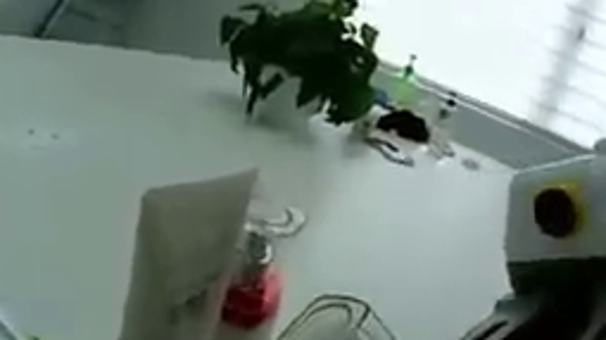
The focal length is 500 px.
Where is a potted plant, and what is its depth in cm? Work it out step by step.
Pixel: (305, 63)
Endpoints: (226, 48), (371, 48)
Apparent span = 371 - 226 = 145 px
True span: about 33.2 cm
Depth = focal length * true span / apparent span = 500 * 33.2 / 145 = 114.5 cm
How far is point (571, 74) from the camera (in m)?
2.301
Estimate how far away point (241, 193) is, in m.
0.179
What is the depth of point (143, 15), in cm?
297.2
